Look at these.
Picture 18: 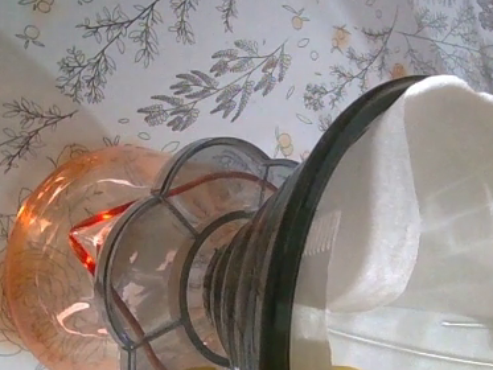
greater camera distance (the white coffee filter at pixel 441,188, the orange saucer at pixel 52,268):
The orange saucer
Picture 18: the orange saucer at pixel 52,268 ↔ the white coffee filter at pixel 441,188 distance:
6.3 inches
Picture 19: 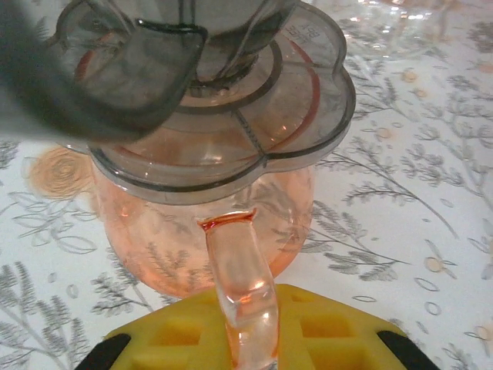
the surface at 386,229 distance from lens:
6.5 inches
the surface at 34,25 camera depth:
9.6 inches
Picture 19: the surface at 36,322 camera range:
5.3 inches
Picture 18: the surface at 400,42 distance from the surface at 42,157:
10.9 inches
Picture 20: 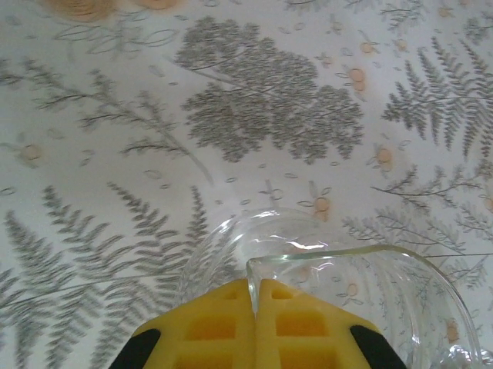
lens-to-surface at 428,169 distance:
8.7 inches
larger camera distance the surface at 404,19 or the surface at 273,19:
The surface at 404,19
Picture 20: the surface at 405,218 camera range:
8.3 inches
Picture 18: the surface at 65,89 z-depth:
8.9 inches
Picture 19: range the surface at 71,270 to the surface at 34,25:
8.5 inches
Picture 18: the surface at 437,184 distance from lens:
5.3 inches
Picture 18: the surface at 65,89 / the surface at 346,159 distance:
6.5 inches
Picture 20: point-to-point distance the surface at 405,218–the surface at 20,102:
9.5 inches
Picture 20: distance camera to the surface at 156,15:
6.8 inches
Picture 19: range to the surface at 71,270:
5.8 inches
